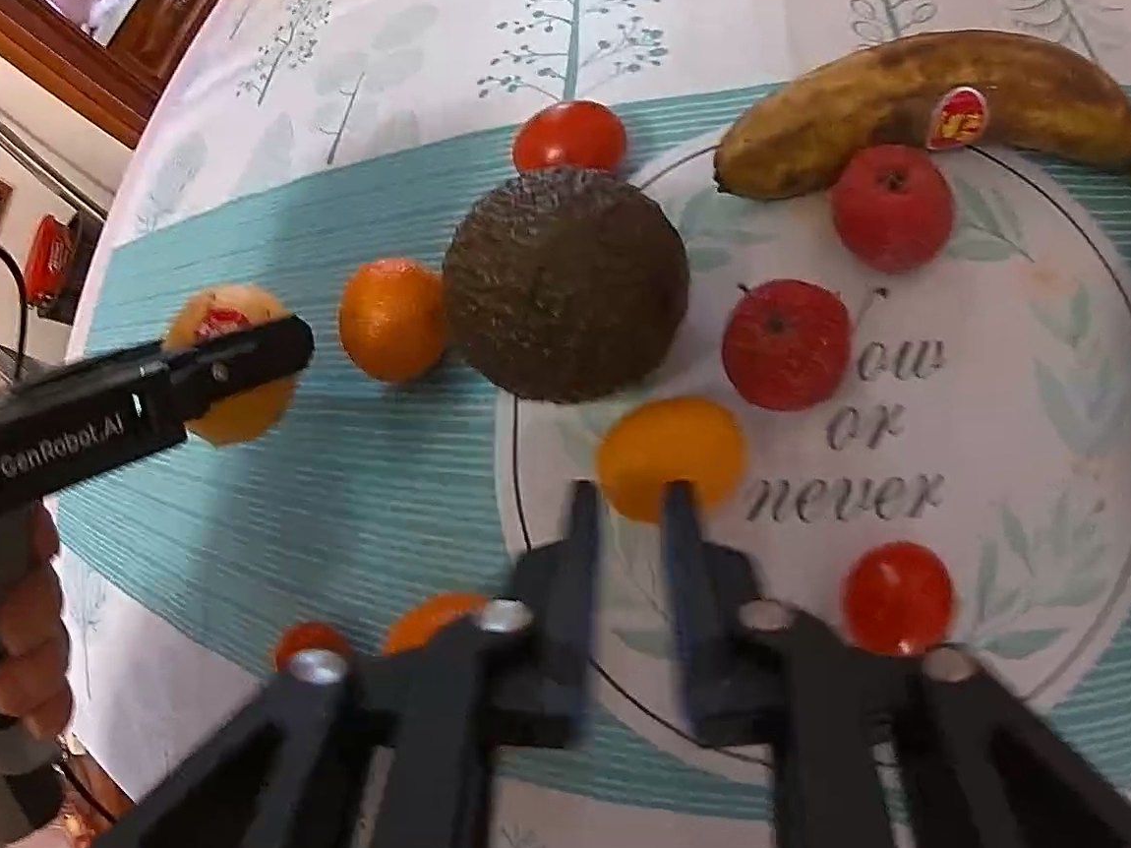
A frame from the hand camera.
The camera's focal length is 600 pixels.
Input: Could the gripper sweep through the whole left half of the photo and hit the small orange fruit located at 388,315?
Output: Yes
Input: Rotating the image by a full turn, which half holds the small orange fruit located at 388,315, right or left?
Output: Left
